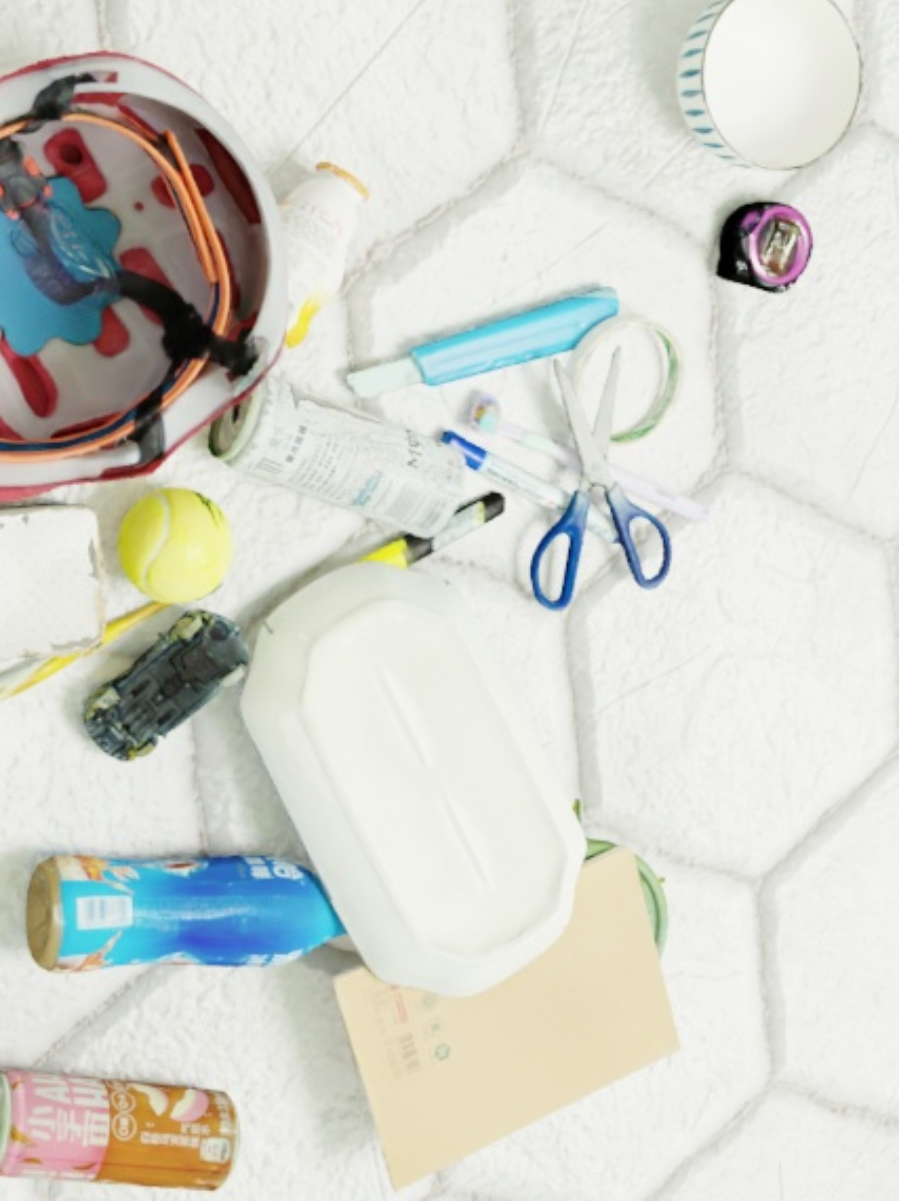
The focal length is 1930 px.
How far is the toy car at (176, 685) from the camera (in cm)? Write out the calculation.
Edge pixels: (95, 745), (235, 623)
Physical size across the view ~ 10.7 cm
Size in pixels = sqrt((235 - 95)**2 + (745 - 623)**2) = 186 px
Distance = focal length * physical size / size in pixels = 1930 * 10.7 / 186 = 111.0 cm
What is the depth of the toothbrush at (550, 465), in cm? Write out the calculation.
Edge pixels: (473, 399), (702, 518)
Physical size across the view ~ 16.3 cm
Size in pixels = sqrt((702 - 473)**2 + (518 - 399)**2) = 258 px
Distance = focal length * physical size / size in pixels = 1930 * 16.3 / 258 = 121.9 cm
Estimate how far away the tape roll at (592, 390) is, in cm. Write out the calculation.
Edge pixels: (620, 312), (620, 444)
Physical size across the view ~ 8.2 cm
Size in pixels = 444 - 312 = 132 px
Distance = focal length * physical size / size in pixels = 1930 * 8.2 / 132 = 119.9 cm
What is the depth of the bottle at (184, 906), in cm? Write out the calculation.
Edge pixels: (26, 916), (338, 918)
Physical size across the view ~ 18.2 cm
Size in pixels = sqrt((338 - 26)**2 + (918 - 916)**2) = 312 px
Distance = focal length * physical size / size in pixels = 1930 * 18.2 / 312 = 112.6 cm
